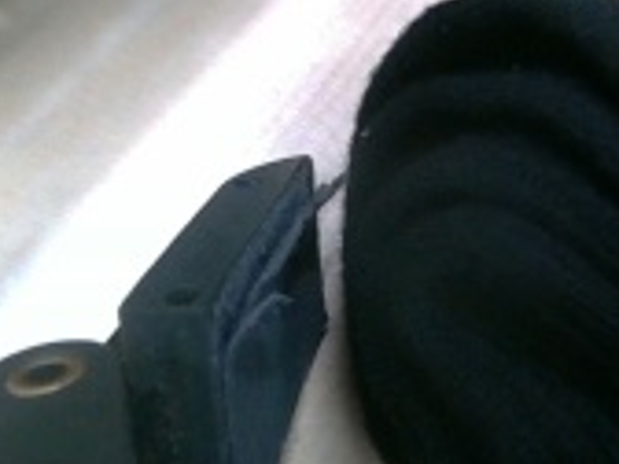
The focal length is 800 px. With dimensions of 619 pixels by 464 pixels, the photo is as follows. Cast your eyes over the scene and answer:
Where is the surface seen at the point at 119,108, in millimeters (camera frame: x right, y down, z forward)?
(-25, -17, 113)

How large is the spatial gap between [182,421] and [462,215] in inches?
1.26

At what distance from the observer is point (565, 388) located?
0.247ft

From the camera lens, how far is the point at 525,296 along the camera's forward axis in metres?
0.075

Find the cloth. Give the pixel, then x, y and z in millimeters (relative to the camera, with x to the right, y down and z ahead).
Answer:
(572,204), at (26, -3, 76)

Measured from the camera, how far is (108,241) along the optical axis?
107 millimetres

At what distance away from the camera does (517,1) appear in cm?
8.4

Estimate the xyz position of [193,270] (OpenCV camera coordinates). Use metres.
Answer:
(-0.010, 0.003, 0.074)

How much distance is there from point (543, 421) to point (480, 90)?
35 mm

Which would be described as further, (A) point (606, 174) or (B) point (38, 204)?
(B) point (38, 204)

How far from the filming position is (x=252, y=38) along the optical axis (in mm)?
121

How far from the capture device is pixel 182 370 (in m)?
0.069

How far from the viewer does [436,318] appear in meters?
0.080

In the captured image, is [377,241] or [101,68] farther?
[101,68]

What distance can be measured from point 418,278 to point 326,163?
0.040m

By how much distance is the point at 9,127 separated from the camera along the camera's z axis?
10.9cm

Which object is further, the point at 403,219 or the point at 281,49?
the point at 281,49

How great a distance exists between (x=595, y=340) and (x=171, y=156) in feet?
0.207
